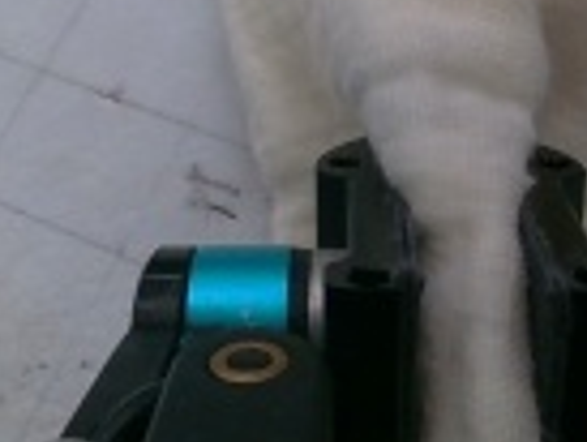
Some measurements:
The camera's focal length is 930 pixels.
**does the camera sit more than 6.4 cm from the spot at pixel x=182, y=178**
yep

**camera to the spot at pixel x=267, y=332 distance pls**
7.5 cm

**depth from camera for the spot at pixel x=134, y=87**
13.1 cm

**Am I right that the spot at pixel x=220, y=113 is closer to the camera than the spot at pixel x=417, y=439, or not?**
nope

